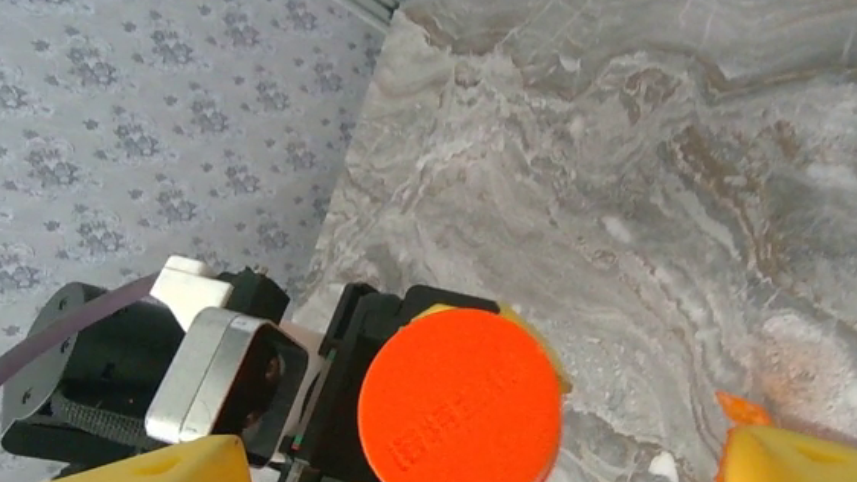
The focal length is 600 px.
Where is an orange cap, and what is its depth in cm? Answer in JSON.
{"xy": [459, 392], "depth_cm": 14.4}
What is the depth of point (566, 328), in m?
0.483
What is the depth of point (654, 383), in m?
0.421
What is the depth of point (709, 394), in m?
0.393
